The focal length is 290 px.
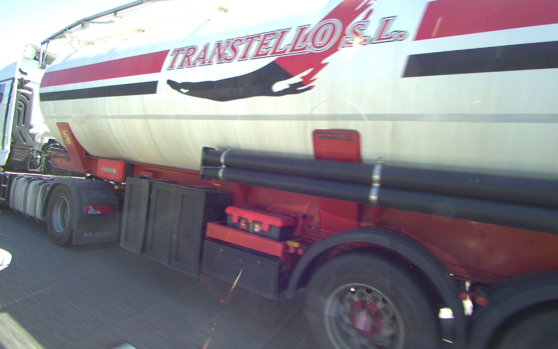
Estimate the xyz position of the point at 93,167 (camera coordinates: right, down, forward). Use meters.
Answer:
(-3.49, -0.27, 5.34)

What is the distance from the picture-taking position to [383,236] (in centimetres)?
262

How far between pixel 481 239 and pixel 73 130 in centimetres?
597

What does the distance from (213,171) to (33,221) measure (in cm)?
506

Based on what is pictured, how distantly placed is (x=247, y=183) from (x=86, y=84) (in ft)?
12.8

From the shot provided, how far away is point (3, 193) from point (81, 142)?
301 cm

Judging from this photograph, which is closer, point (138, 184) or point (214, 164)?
point (214, 164)

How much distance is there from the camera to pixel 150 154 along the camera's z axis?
419 centimetres

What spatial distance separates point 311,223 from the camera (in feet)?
9.00

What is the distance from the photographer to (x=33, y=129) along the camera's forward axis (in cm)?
597

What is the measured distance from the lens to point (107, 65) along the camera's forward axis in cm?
424

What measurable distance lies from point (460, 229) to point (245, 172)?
7.22 feet

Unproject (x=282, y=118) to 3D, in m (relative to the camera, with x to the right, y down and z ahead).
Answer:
(0.02, -0.58, 2.70)

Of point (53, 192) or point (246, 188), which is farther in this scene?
point (53, 192)

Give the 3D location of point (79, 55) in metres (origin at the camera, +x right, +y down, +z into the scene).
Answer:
(-3.51, -2.13, 5.01)

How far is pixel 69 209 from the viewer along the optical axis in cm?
461

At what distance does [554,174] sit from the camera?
6.08 ft

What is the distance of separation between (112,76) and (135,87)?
0.61 m

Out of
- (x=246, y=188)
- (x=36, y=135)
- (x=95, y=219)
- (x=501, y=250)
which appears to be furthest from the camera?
(x=36, y=135)

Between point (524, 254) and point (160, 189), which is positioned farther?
point (160, 189)

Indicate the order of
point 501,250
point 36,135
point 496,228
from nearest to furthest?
point 496,228, point 501,250, point 36,135

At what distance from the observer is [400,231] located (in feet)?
8.15

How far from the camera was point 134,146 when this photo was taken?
14.0 ft
